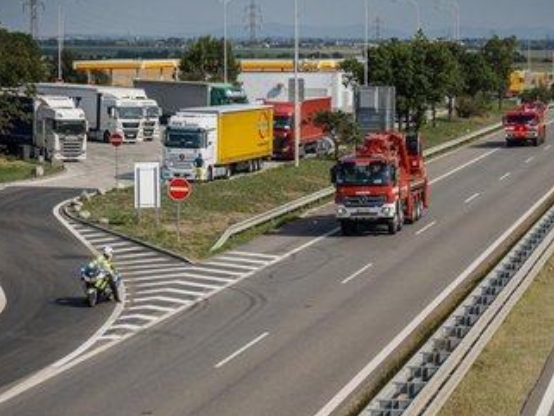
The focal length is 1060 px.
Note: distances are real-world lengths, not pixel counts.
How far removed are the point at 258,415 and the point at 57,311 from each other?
33.8 ft

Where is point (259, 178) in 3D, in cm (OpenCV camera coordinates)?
(-83, -142, 5145)

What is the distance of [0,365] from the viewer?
22043mm

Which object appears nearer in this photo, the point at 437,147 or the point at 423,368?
the point at 423,368

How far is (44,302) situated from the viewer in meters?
28.1

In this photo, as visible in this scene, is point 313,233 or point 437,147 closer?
point 313,233

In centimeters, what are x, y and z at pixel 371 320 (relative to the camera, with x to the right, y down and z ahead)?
(226, 267, 2541)

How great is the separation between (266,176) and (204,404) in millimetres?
33468

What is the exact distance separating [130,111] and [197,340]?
5000 centimetres

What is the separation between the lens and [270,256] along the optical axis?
34523 mm

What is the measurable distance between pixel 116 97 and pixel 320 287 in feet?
147

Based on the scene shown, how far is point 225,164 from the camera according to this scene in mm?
53521

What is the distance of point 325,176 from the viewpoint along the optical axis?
5467cm

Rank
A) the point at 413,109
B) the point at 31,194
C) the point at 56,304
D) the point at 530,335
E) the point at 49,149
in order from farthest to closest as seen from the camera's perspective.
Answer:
1. the point at 413,109
2. the point at 49,149
3. the point at 31,194
4. the point at 56,304
5. the point at 530,335

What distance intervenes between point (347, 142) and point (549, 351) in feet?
134

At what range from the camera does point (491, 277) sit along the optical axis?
2578cm

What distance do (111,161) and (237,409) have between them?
45562 mm

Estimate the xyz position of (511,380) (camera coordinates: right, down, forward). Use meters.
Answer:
(4.34, 3.19, 19.77)

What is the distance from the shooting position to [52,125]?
197ft

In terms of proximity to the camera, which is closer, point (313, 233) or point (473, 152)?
point (313, 233)

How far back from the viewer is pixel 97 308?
2754 cm

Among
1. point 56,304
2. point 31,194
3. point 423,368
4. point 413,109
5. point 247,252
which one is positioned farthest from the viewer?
point 413,109

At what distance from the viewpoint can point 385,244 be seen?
36.2 m
